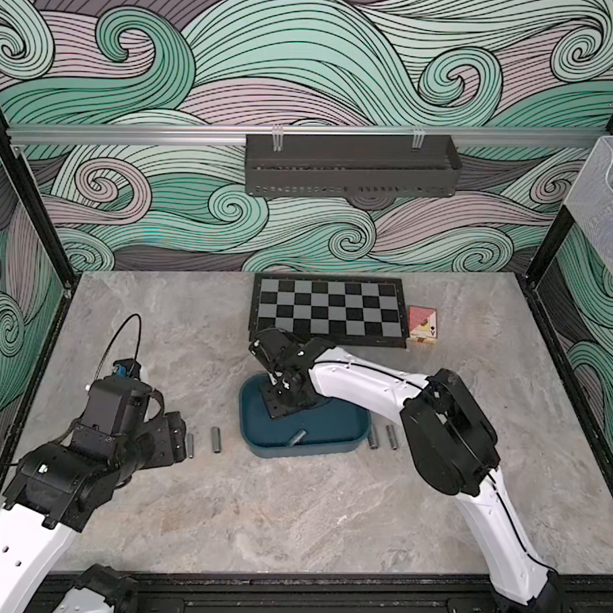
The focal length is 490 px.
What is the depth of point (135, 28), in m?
0.838
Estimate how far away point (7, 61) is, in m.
0.876
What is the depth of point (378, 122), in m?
0.970
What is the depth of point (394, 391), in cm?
61.2
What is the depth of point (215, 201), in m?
1.119
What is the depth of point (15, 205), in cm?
105.4
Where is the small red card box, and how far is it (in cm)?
(422, 321), 111.9 cm
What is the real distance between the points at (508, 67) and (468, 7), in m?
0.138
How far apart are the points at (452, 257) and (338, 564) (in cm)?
78.6
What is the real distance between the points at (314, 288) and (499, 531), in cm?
67.6
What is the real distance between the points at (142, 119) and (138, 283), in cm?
40.9
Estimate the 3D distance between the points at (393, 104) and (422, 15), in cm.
15.5
